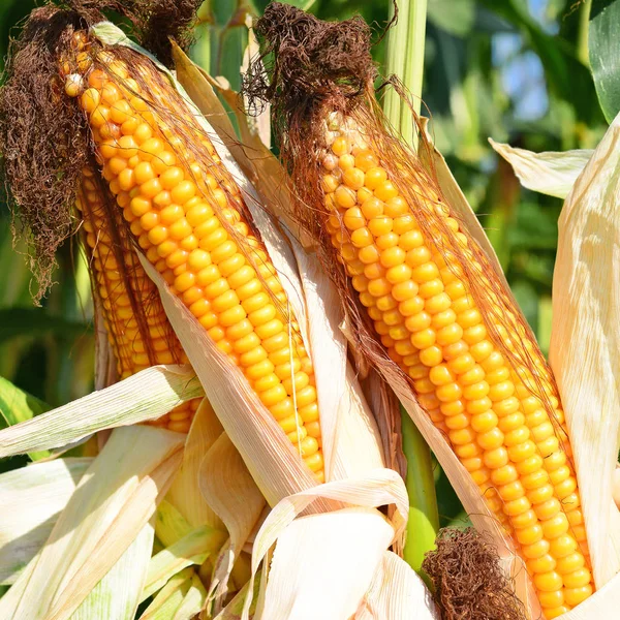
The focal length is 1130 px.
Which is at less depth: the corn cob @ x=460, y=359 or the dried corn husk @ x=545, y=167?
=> the corn cob
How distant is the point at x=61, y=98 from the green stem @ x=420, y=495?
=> 0.187 meters
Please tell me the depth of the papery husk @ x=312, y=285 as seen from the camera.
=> 0.403 meters
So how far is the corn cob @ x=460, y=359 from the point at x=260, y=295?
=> 0.071 meters
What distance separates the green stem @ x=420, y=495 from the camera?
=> 0.406 meters
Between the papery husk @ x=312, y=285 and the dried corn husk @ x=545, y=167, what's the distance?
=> 0.117 meters
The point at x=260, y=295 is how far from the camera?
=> 0.386 meters
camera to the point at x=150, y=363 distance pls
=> 0.410 meters
